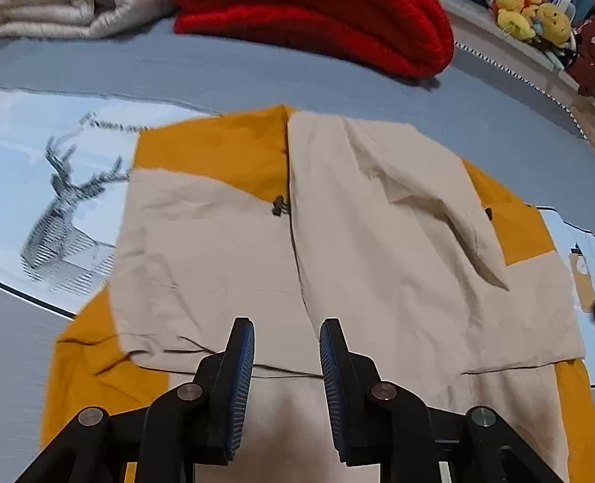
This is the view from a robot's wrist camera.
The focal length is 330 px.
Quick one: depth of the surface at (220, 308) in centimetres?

Around 26.8 cm

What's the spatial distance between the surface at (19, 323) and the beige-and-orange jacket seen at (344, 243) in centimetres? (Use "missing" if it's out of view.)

Around 33.3 cm

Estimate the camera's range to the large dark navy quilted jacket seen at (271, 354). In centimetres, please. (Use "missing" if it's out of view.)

missing

